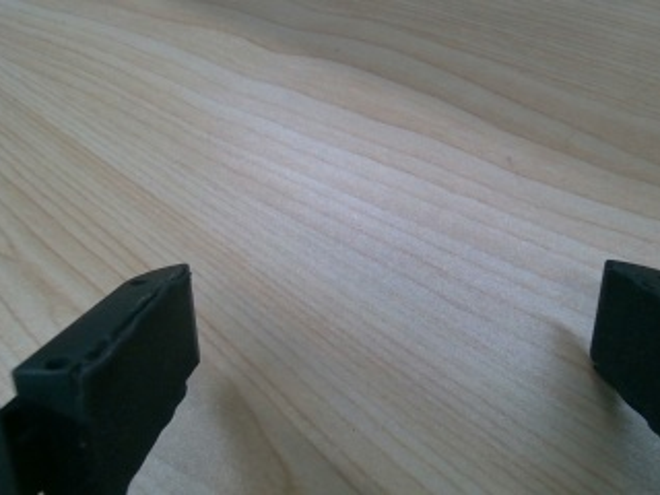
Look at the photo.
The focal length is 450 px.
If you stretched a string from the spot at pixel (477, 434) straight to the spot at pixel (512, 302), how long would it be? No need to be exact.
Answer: The direct distance between the spot at pixel (477, 434) and the spot at pixel (512, 302) works out to 32 millimeters.
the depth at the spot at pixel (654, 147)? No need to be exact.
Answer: In this image, the depth of the spot at pixel (654, 147) is roughly 124 millimeters.
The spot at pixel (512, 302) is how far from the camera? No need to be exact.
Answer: From the lens, the spot at pixel (512, 302) is about 107 millimeters away.
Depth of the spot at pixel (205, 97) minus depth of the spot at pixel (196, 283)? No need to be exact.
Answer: The additional distance from the camera to the spot at pixel (205, 97), beyond the spot at pixel (196, 283), is 35 millimeters.
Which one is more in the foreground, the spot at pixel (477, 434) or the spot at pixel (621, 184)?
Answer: When the spot at pixel (477, 434) and the spot at pixel (621, 184) are compared by distance to the camera, the closer is the spot at pixel (477, 434).
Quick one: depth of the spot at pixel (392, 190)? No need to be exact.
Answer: The spot at pixel (392, 190) sits 127 millimeters from the camera.
